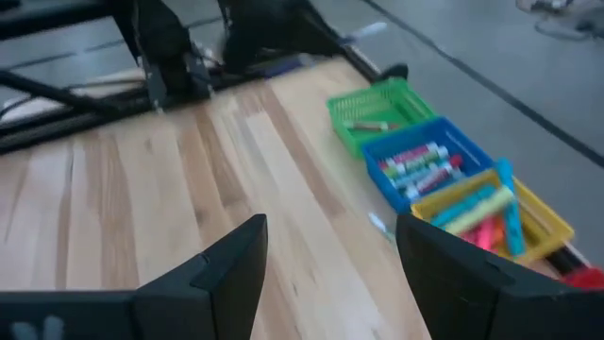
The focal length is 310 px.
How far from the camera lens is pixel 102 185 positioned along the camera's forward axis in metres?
0.498

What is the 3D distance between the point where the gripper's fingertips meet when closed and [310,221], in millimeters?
336

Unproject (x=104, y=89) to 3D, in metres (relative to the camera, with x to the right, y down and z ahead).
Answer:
(-0.427, -0.177, 0.652)

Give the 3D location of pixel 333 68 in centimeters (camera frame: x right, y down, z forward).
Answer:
(6.7, -22.9, 67.8)

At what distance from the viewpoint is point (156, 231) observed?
1.443 feet

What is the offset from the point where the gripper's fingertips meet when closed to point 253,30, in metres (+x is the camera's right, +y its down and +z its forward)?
(-0.045, -0.117, 0.105)

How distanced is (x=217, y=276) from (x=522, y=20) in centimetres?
329.2

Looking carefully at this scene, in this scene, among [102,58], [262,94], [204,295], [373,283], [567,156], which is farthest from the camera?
[102,58]

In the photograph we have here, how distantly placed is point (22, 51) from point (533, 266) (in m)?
3.416

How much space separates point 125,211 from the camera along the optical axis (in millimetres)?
464

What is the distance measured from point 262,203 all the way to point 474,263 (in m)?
0.409

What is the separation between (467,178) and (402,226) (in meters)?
0.396

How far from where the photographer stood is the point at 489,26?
2456mm

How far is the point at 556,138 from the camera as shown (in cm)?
166.1

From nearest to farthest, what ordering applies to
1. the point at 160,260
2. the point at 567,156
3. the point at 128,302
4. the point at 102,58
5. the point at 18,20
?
the point at 128,302 → the point at 160,260 → the point at 18,20 → the point at 567,156 → the point at 102,58

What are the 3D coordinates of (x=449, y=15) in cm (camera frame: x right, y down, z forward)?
(125.5, -134.0, 260.9)

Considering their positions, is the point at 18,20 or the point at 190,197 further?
the point at 18,20

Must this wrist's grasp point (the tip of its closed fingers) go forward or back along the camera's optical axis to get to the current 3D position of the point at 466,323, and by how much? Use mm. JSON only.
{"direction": "back", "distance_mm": 41}

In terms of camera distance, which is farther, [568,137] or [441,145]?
[568,137]

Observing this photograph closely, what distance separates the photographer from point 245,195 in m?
0.474

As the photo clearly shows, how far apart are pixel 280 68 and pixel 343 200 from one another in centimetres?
36.6

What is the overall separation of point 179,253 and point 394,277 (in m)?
0.285

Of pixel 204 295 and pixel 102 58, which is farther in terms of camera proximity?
pixel 102 58

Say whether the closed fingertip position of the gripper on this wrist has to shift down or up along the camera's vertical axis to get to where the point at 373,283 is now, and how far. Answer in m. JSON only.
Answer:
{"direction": "down", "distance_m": 0.121}

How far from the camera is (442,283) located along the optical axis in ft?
0.255

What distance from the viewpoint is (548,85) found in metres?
1.941

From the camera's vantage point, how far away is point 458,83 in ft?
6.588
